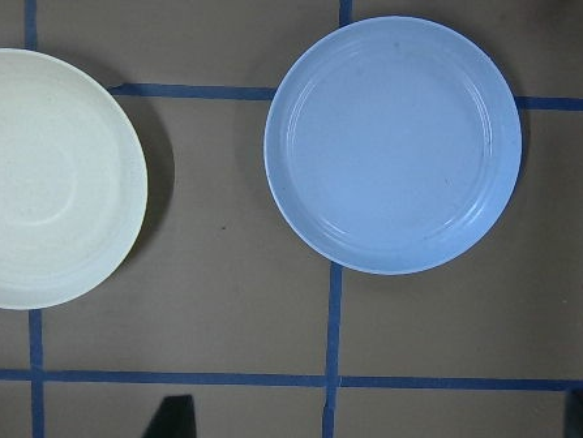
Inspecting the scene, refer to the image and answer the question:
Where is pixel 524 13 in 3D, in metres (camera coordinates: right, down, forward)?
(0.188, -0.166, 0.467)

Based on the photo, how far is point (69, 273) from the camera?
506 millimetres

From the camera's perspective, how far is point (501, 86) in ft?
1.498

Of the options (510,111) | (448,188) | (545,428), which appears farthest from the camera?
(545,428)

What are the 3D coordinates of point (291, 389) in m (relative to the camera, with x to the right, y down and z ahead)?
(0.001, 0.146, 0.530)

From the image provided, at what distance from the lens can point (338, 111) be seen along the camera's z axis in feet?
1.577

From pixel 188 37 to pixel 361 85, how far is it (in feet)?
0.471

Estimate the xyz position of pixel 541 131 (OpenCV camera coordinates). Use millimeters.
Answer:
(207, -73, 483)

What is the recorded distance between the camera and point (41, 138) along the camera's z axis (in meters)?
0.493

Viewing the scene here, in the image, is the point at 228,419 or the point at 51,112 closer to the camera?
the point at 51,112

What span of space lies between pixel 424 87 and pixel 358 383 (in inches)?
10.17

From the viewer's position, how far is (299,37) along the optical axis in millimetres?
478

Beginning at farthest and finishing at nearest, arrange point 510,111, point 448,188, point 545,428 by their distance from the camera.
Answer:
point 545,428
point 448,188
point 510,111

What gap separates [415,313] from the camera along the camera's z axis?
0.515m

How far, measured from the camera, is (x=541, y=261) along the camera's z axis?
1.648 ft

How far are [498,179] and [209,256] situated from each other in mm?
247

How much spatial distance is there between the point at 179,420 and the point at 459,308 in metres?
0.411

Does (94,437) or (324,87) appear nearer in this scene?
(324,87)

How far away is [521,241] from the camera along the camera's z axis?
500mm

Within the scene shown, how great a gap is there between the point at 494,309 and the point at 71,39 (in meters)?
0.413

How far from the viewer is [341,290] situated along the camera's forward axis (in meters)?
0.514

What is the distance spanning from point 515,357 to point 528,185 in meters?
0.151

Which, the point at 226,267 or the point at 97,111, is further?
the point at 226,267
